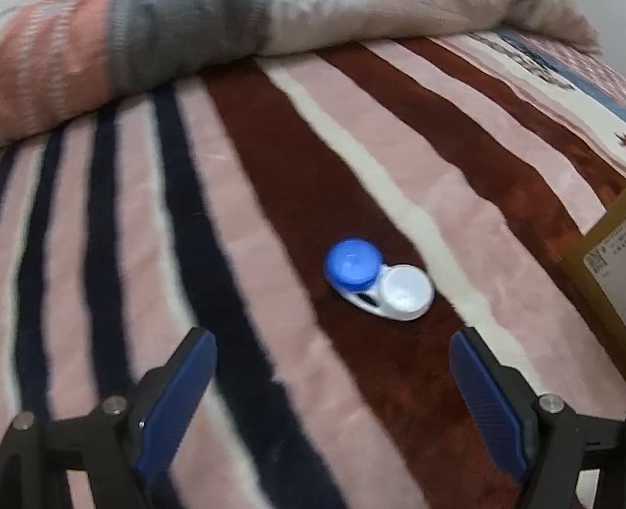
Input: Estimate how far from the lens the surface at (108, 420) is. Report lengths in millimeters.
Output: Its depth is about 68 mm.
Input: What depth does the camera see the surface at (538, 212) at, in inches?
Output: The surface at (538, 212) sits about 9.4 in away.
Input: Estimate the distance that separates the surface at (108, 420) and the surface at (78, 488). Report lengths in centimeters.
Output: They're about 13.0 cm apart.
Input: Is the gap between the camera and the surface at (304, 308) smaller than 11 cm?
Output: No.
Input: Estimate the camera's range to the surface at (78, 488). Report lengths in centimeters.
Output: Approximately 12.7 cm.
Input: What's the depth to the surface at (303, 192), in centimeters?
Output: It's 25.0 cm away.
